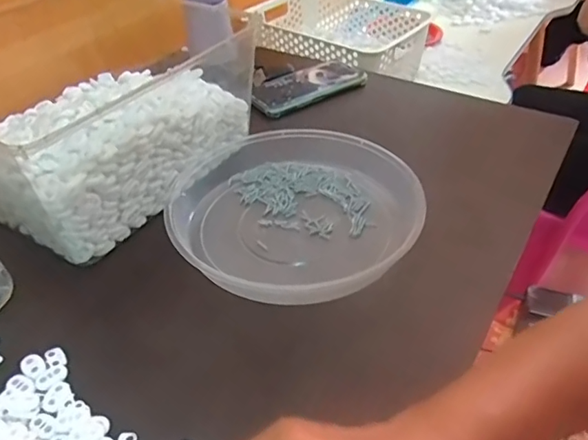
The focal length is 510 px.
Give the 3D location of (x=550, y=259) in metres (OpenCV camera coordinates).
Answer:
(0.513, 0.079, 1.018)

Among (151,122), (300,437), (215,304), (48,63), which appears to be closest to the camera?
(300,437)

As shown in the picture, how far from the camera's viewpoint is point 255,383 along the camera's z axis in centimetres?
36.5

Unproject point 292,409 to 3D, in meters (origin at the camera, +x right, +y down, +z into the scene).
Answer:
(-0.001, 0.132, 0.354)

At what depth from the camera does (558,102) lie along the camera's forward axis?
115.2 centimetres

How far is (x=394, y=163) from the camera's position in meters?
0.520

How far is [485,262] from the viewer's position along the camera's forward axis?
0.458m

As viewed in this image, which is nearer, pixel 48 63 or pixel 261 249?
pixel 261 249

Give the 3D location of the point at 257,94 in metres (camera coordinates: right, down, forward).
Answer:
(-0.049, -0.170, 0.689)

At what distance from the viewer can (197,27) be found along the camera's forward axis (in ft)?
2.511

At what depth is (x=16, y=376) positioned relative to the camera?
0.375 metres

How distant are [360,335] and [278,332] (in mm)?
64

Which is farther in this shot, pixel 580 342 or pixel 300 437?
pixel 580 342

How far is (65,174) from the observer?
410mm

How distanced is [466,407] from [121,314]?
11.00 inches

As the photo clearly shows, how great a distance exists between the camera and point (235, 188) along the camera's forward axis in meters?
0.549

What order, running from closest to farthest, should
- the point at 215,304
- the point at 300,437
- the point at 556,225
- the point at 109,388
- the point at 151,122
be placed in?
the point at 300,437, the point at 109,388, the point at 215,304, the point at 151,122, the point at 556,225

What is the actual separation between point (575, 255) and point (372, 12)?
619 mm

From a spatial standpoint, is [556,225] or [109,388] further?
[556,225]

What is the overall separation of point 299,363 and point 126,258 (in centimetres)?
20.2

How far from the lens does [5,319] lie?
1.386 feet

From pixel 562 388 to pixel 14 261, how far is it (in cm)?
45.8

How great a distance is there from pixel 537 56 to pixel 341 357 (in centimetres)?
182.5
